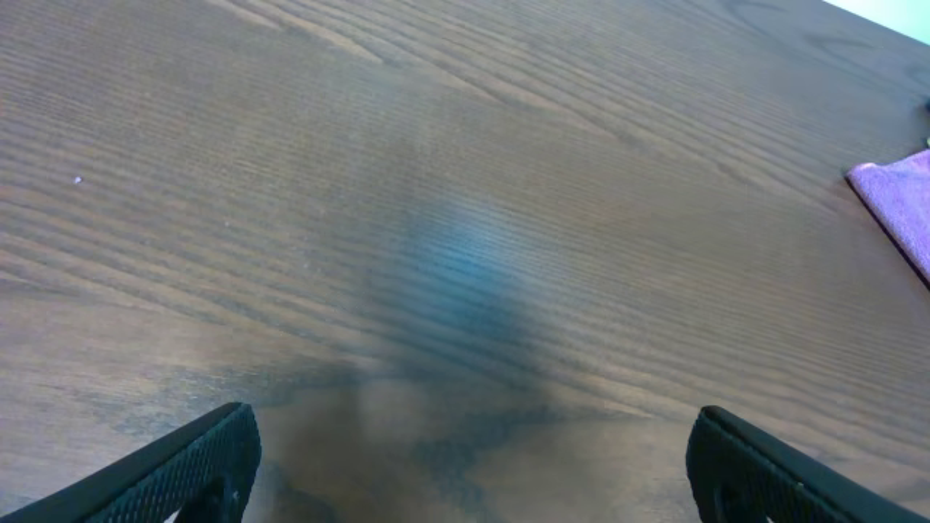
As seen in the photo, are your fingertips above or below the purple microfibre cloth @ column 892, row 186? Below.
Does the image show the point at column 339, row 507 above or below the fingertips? Below.
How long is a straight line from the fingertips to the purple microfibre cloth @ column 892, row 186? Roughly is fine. 43 centimetres.
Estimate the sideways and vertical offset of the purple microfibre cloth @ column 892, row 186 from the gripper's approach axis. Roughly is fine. 33 centimetres right; 3 centimetres down.
